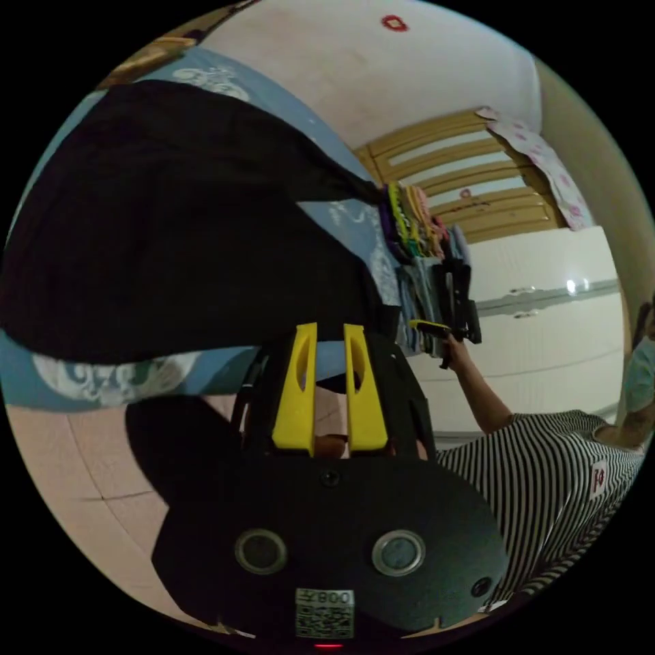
distance camera to the spot at pixel (432, 229) (millimeters): 943
depth at the spot at pixel (377, 177) (millimeters): 2318
the spot at pixel (449, 284) observed depth (millimeters): 913
distance the spot at pixel (456, 441) to the spot at pixel (377, 177) (millimeters): 4292
the spot at pixel (340, 166) distance to camera (millimeters): 632
